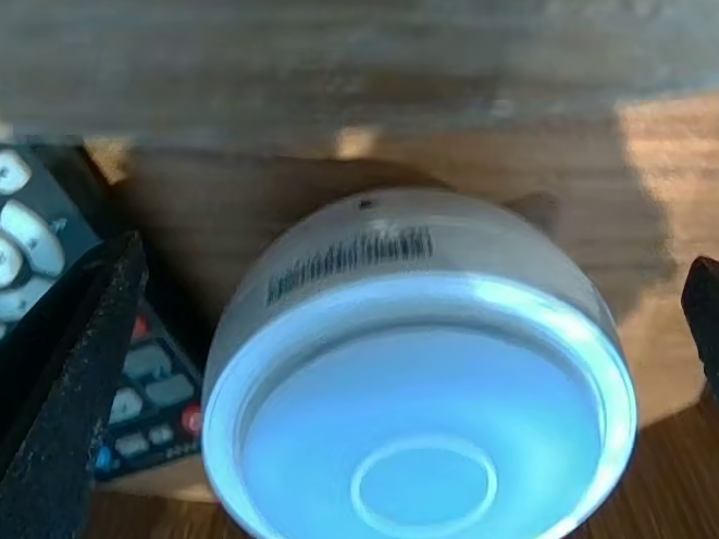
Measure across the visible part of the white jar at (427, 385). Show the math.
Physical size: about 7.2 cm
Endpoints: (203, 385), (632, 385)
Size in pixels = 632 - 203 = 429 px
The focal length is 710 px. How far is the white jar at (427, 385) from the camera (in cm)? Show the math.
Distance from the camera = focal length * physical size / size in pixels = 710 * 7.2 / 429 = 11.9 cm
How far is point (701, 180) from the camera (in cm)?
16.0
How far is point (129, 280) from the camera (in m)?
0.117
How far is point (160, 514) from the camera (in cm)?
20.9
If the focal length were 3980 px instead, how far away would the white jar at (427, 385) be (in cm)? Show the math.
Distance from the camera = focal length * physical size / size in pixels = 3980 * 7.2 / 429 = 66.8 cm
